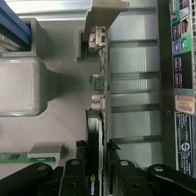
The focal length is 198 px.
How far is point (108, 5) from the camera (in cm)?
10.7
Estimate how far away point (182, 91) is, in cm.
20.9
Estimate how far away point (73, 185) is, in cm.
8.4
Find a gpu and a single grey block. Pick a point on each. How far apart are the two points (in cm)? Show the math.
Gpu: at (99, 85), depth: about 14.9 cm
Single grey block: at (15, 87), depth: about 9.5 cm
Gap across the image: about 4.4 cm
Depth gap = 14.9 - 9.5 = 5.4 cm
Distance = sqrt(gap across the image^2 + depth gap^2) = sqrt(4.4^2 + 5.4^2) = 7.0 cm
